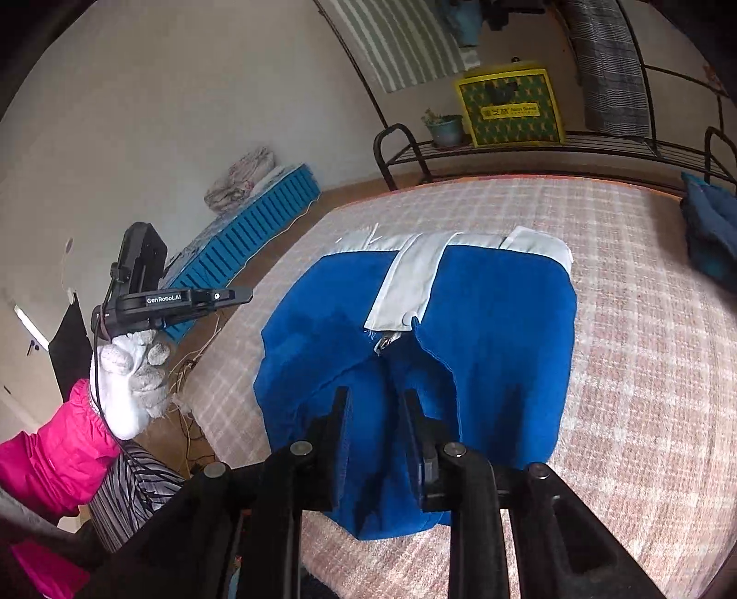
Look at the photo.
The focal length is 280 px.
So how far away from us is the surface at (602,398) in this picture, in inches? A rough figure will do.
Close to 6 in.
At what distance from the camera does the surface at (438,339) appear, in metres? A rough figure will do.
Close to 0.20 m.
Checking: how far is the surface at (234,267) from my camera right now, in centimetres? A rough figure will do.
I'd estimate 171 cm.
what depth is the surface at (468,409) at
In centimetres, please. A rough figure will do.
Estimated at 17 cm.
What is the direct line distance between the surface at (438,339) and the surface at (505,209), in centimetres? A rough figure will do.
Just about 29 cm.
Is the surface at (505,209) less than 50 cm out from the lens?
yes
